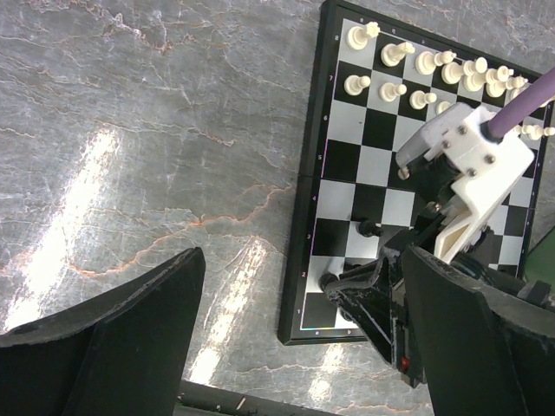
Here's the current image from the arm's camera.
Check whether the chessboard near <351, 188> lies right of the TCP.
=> Yes
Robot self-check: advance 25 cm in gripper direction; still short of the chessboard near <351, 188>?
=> No
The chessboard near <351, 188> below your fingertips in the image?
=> No
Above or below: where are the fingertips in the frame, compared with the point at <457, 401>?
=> Above
